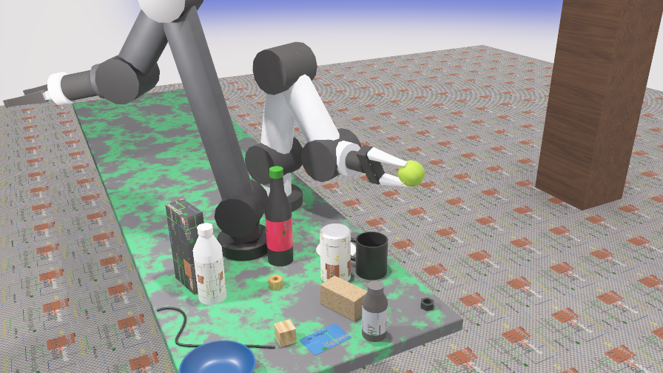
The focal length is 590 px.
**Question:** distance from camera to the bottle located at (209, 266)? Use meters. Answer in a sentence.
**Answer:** It's roughly 1.18 metres from the lens.

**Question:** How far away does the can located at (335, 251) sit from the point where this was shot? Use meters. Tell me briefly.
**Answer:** 1.23 metres or so.

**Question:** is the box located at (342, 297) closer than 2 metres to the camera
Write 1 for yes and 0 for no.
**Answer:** 1

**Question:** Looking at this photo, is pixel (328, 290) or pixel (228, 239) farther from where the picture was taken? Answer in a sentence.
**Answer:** Pixel (228, 239) is deeper.

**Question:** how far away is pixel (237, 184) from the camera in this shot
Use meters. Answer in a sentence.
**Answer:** Its depth is about 1.32 metres.

